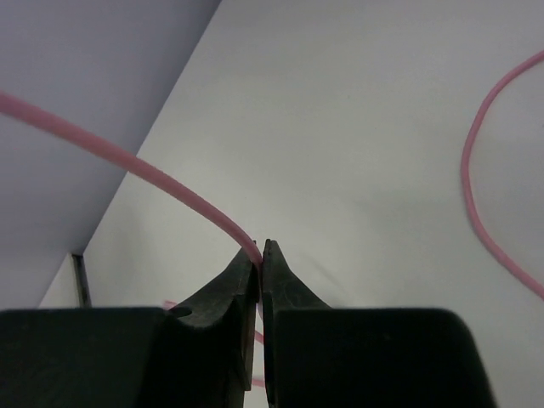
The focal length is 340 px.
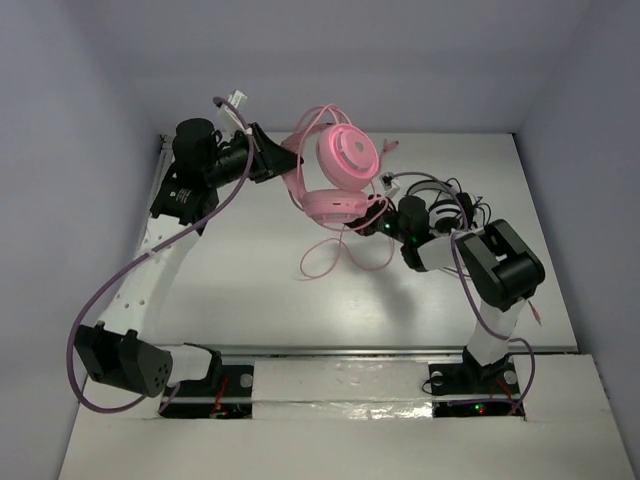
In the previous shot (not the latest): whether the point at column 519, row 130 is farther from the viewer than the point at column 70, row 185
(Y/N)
N
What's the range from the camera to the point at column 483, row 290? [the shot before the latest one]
16.5 cm
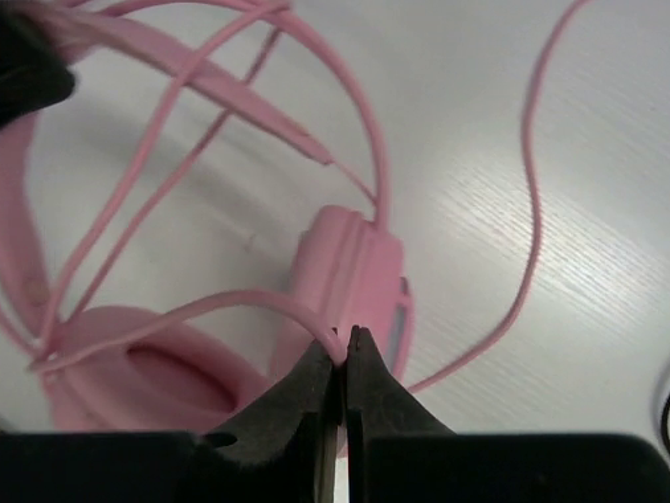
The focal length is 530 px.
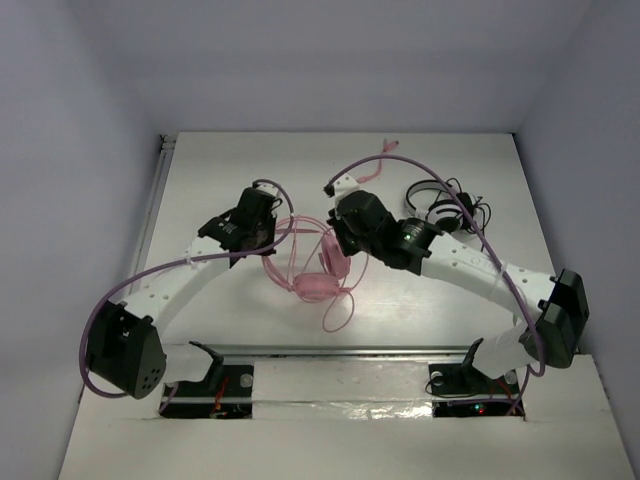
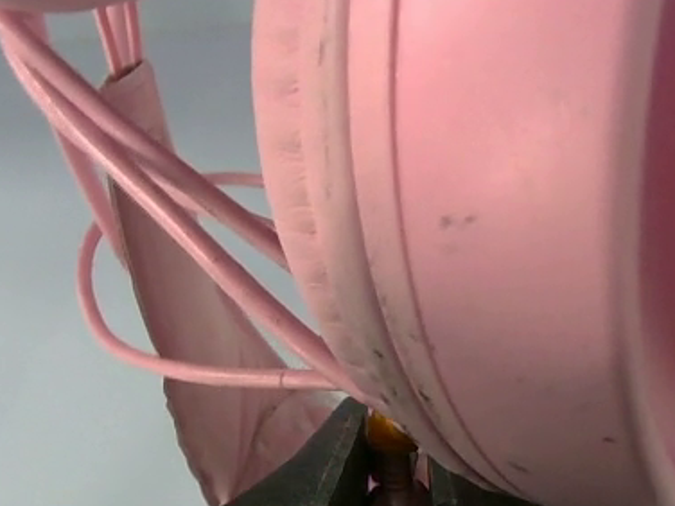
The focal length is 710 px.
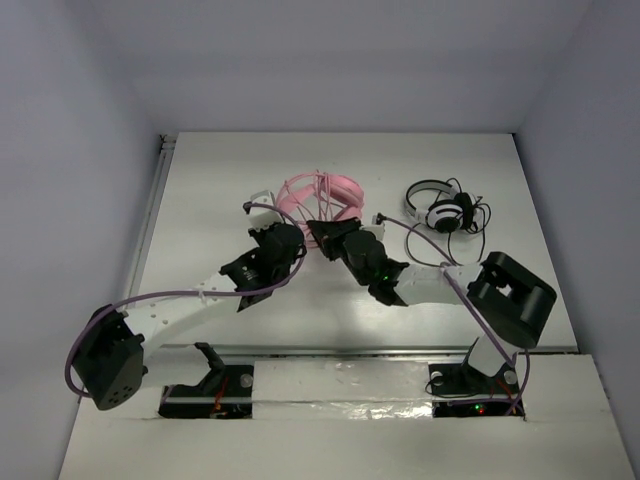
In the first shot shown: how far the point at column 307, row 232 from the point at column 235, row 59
30.7 cm
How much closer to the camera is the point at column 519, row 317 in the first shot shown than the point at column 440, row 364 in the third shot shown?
18.0 cm
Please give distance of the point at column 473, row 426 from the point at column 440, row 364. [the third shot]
4.5 cm
